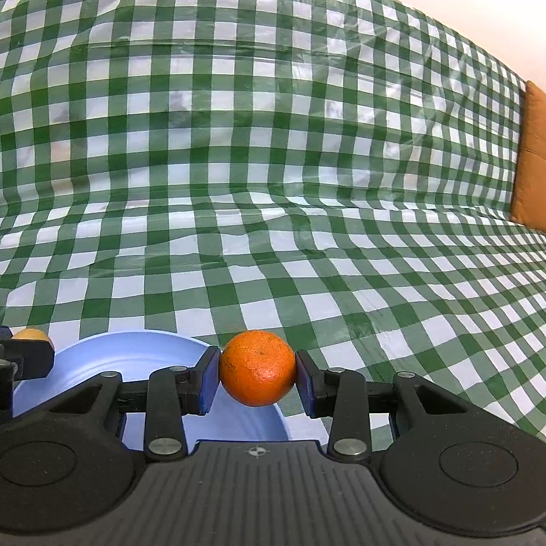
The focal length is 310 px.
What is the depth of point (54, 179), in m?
0.38
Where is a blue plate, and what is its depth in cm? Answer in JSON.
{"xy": [131, 353], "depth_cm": 22.3}
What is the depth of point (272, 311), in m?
0.29
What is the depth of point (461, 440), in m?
0.05
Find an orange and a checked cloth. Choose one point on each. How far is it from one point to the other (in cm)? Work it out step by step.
Orange: at (257, 363), depth ≈ 12.6 cm
Checked cloth: at (206, 169), depth ≈ 45.3 cm
Gap across the image ≈ 21.8 cm
Depth gap = 45.3 - 12.6 = 32.7 cm
Distance = sqrt(gap across the image^2 + depth gap^2) = sqrt(21.8^2 + 32.7^2) = 39.3 cm
